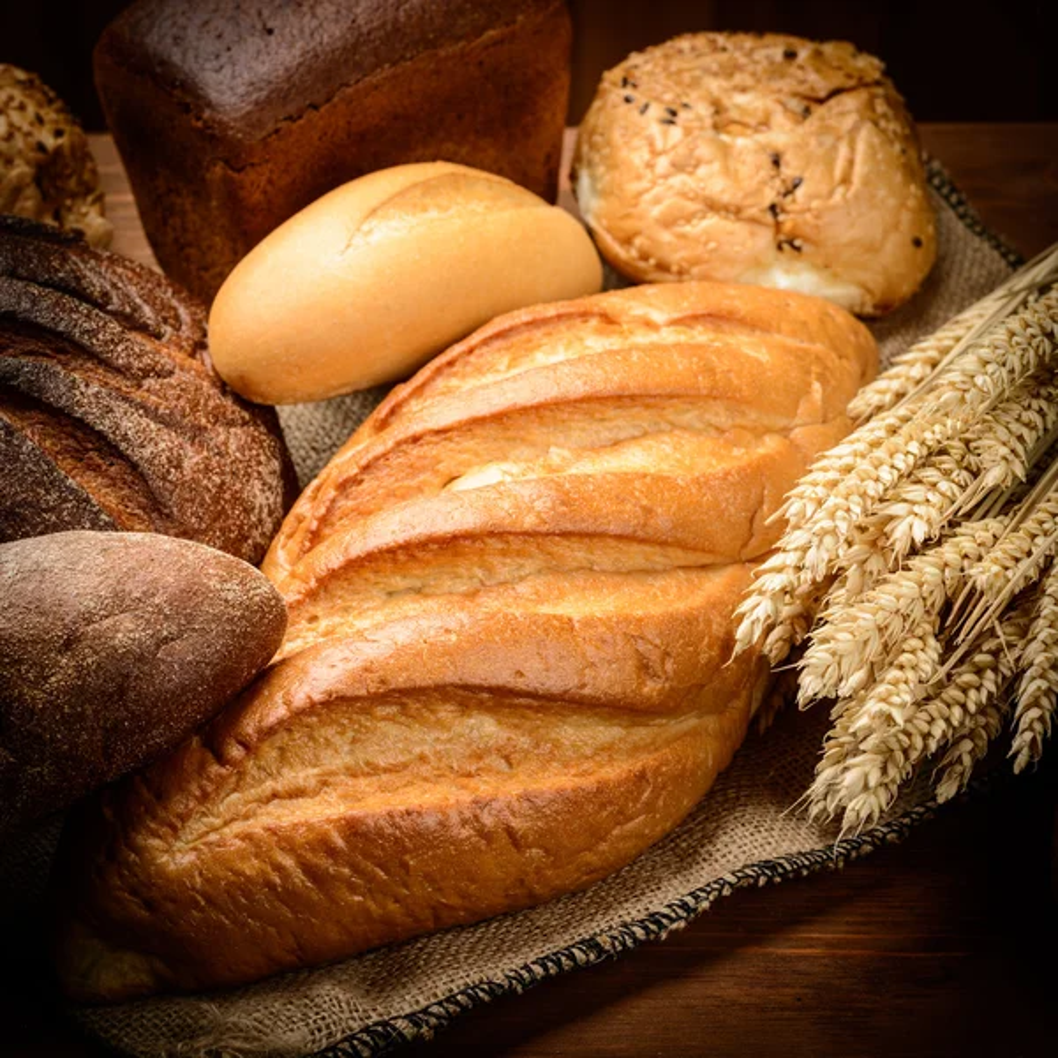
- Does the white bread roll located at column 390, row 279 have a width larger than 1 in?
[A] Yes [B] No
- A
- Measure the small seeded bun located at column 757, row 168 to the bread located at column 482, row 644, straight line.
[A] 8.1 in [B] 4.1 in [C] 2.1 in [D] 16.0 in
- A
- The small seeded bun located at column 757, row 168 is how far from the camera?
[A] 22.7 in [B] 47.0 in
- A
